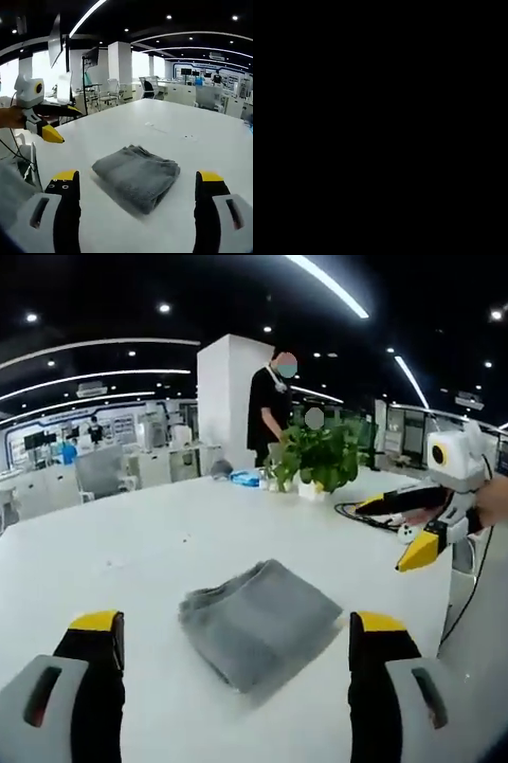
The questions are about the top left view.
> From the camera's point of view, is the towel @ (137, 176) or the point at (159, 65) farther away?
The point at (159, 65).
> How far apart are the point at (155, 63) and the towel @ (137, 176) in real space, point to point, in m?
6.630 meters.
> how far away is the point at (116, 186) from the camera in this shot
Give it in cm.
24.6 centimeters.
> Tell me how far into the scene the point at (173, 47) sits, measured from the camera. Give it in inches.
162.9 inches.
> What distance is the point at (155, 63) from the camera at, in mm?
5494 millimeters.
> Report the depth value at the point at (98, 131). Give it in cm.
58.5 centimeters.
